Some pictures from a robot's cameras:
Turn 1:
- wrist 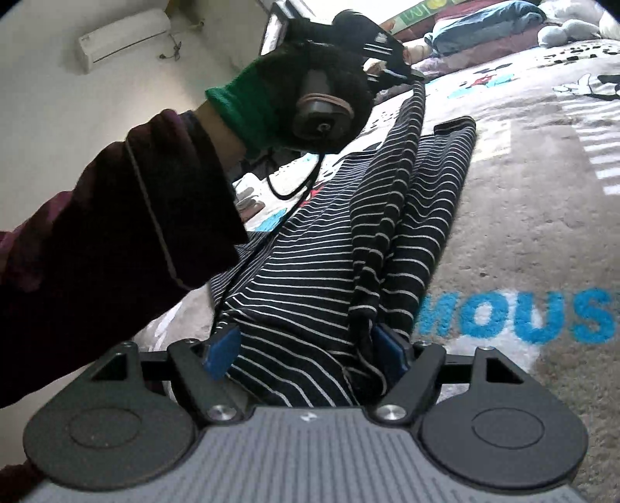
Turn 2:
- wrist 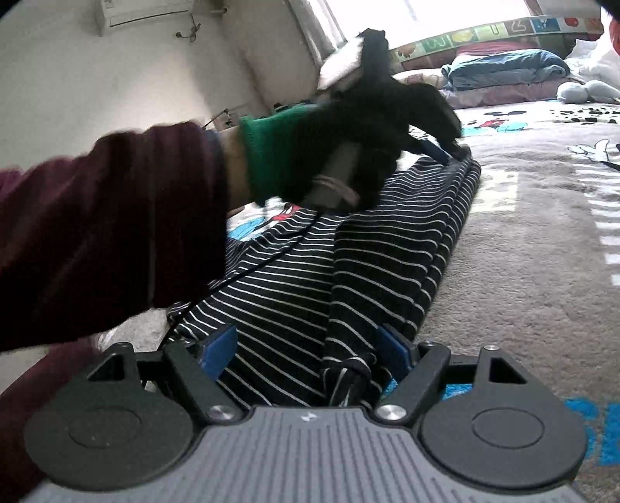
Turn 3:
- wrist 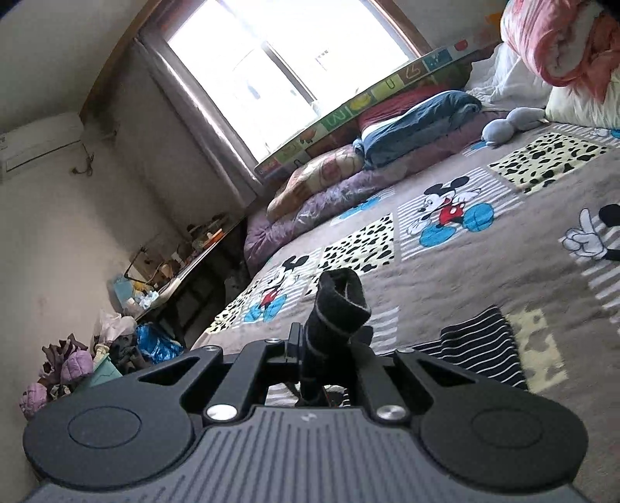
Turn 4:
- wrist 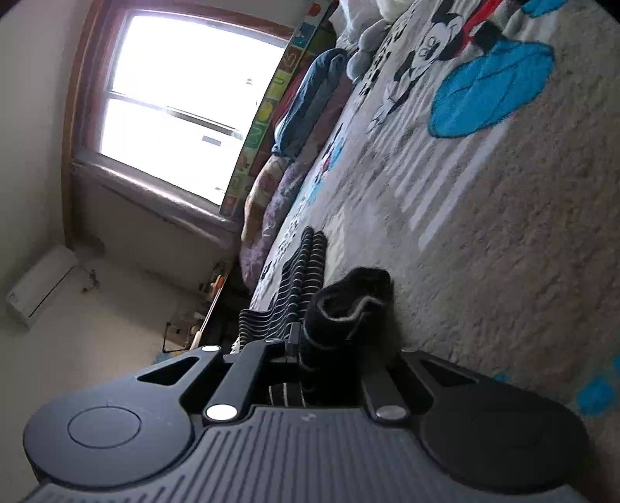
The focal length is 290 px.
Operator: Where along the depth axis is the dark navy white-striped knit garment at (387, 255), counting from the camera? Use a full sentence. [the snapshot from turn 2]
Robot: Looking through the camera, the dark navy white-striped knit garment at (387, 255) is about 19.5 cm away.
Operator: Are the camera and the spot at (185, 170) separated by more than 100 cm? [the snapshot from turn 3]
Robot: yep
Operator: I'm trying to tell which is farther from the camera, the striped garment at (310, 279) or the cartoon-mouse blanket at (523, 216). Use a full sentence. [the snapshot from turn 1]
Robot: Of the pair the striped garment at (310, 279) and the cartoon-mouse blanket at (523, 216), the one farther out is the striped garment.
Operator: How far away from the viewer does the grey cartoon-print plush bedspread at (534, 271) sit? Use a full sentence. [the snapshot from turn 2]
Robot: The grey cartoon-print plush bedspread at (534, 271) has a depth from the camera of 15.2 cm.
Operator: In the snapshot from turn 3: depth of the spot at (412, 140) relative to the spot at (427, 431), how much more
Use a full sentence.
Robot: The range offset of the spot at (412, 140) beyond the spot at (427, 431) is 99.8 cm.
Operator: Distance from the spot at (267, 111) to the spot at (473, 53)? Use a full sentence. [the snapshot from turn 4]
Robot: The Euclidean distance from the spot at (473, 53) to the spot at (267, 111) measures 160.6 cm.
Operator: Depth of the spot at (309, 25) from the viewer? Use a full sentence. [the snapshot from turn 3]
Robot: The distance between the lens and the spot at (309, 25) is 131.6 cm.
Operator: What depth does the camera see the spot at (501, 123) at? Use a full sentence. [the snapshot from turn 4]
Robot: The distance from the camera to the spot at (501, 123) is 10.0 cm.
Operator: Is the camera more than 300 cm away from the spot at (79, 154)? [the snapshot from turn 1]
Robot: nope
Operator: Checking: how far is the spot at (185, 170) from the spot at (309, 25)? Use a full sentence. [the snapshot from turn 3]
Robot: The direct distance between the spot at (185, 170) and the spot at (309, 25) works out to 129.1 cm.
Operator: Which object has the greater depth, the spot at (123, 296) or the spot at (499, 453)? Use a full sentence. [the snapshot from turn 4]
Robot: Comparing the spot at (499, 453) and the spot at (123, 296), the more distant object is the spot at (123, 296).
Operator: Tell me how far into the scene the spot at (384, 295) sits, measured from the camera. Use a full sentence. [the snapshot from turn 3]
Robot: The range from the camera to the spot at (384, 295) is 54.3 cm.
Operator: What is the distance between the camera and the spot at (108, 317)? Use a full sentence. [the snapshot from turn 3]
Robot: The spot at (108, 317) lies at roughly 129.8 cm from the camera.
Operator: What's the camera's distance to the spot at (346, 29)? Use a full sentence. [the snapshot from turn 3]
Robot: The spot at (346, 29) appears at a camera distance of 129.3 cm.
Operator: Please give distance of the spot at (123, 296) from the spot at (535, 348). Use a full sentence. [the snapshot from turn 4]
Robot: The straight-line distance between the spot at (123, 296) and the spot at (535, 348) is 265.9 cm.
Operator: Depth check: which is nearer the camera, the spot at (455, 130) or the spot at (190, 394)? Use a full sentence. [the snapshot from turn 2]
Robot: Of the spot at (455, 130) and the spot at (190, 394), nearest the camera position is the spot at (190, 394).
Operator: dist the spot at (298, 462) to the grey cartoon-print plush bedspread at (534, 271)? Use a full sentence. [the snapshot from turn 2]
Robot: The straight-line distance between the spot at (298, 462) and the grey cartoon-print plush bedspread at (534, 271) is 19.4 cm.
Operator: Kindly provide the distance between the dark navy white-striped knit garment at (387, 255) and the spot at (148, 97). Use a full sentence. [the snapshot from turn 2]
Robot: Measured point to point, the dark navy white-striped knit garment at (387, 255) and the spot at (148, 97) are 218.2 cm apart.
